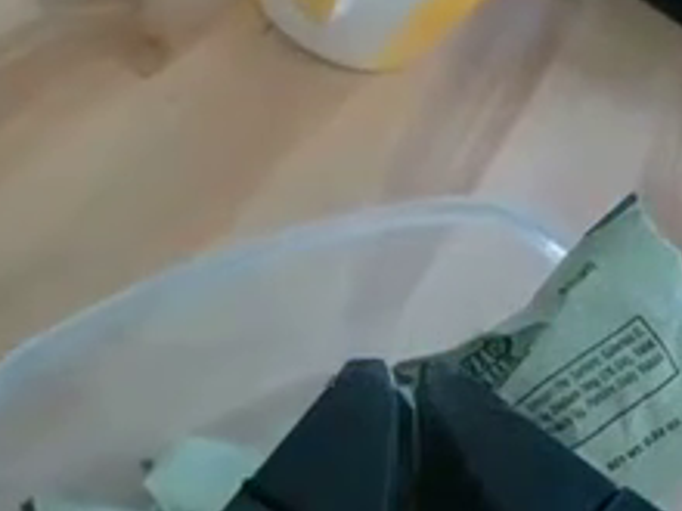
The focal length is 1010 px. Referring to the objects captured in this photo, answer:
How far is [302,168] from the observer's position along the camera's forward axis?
271mm

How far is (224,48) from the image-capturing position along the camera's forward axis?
0.29 meters

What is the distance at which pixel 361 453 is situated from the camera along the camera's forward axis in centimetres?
8.3

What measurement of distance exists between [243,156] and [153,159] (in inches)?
1.00

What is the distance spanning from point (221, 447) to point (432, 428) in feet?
0.35

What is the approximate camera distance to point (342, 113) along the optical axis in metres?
0.29

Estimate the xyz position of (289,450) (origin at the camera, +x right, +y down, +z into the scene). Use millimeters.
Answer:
(-4, 16, 85)

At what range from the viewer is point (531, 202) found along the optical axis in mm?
302

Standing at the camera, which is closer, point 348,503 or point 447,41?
point 348,503

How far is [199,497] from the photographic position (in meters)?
0.18

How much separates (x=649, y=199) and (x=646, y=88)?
6.5 cm

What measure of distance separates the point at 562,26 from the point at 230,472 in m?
0.25

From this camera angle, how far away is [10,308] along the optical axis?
0.21 m

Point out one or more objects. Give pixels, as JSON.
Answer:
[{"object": "packet", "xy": [519, 397]}]

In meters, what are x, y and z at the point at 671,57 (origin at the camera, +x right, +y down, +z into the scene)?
(0.129, -0.078, 0.396)

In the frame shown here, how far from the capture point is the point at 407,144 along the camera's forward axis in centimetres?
29.6
